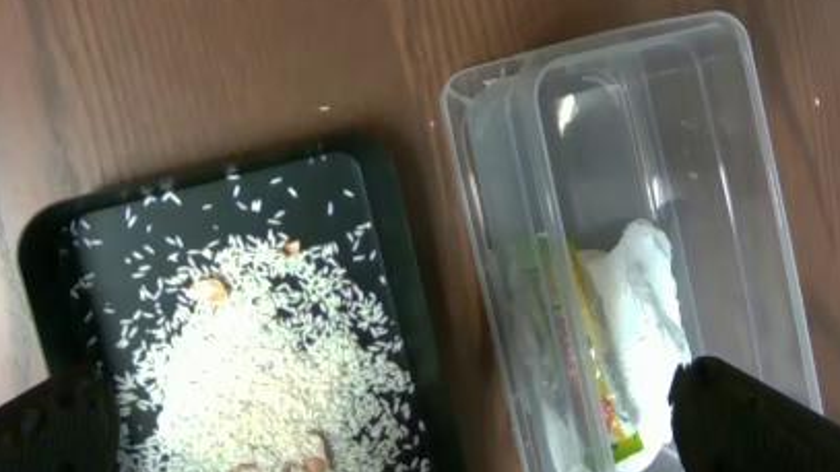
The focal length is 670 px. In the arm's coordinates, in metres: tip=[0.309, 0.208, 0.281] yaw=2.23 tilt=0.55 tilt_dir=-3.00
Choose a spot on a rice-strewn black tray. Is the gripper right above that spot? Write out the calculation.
Rice-strewn black tray: pixel (106, 244)
Going straight down, the gripper lands at: (232, 227)
Error right in the image ≈ -0.066 m
Error up in the image ≈ -0.008 m
Image right, in the arm's axes = (cos(yaw), sin(yaw)) = (cos(2.23), sin(2.23)) = (-0.612, 0.790)
Image up, in the arm's axes = (-sin(yaw), cos(yaw)) = (-0.790, -0.612)
Move = error right * image right + error up * image up = -0.066 * (-0.612, 0.790) + (-0.008) * (-0.790, -0.612) = (0.047, -0.047) m
New position = tip + move = (0.309, 0.208) + (0.047, -0.047) = (0.356, 0.161) m
Distance to move = sqrt(0.047^2 + (-0.047)^2) = 0.066 m
Lined up (within 0.02 m)? 0.066 >= 0.02, so no
